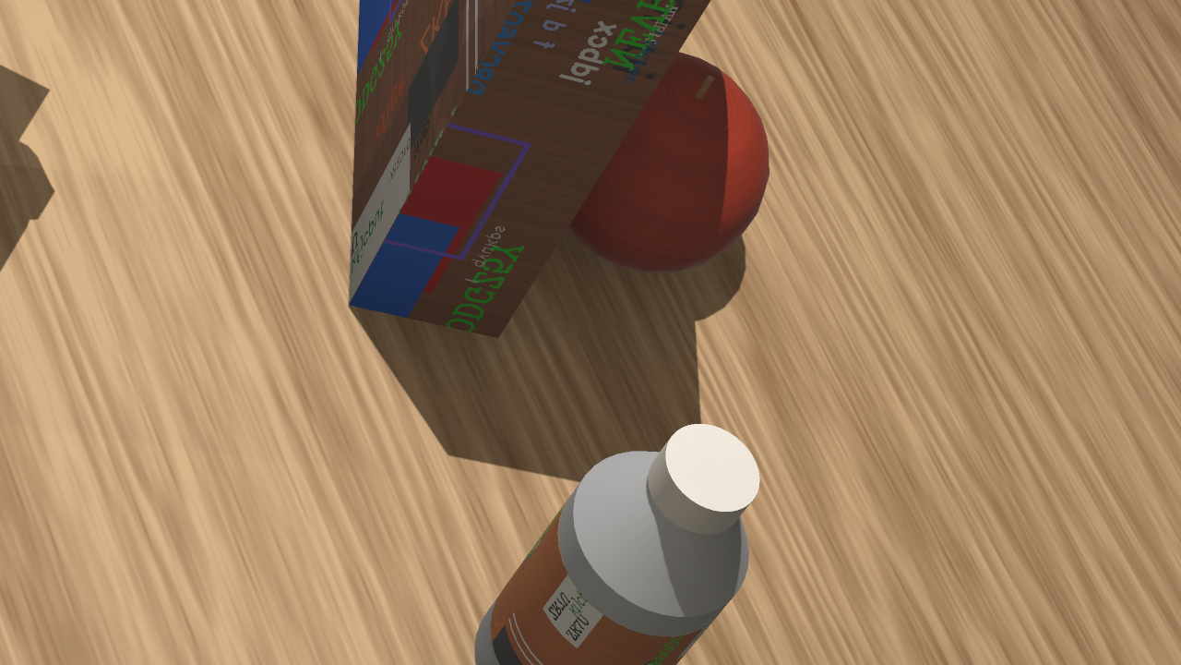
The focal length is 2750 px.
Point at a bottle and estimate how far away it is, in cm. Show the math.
Position in the image: (631, 560)
Opposite edges: (557, 515), (709, 624)
Apparent span = √((709 - 557)² + (624 - 515)²) = 187 px
True span ≈ 5.6 cm
Depth = focal length · true span / apparent span = 2750 · 5.6 / 187 = 82.4 cm
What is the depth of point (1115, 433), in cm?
104.9
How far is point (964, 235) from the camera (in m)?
1.080
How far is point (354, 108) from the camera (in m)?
0.994
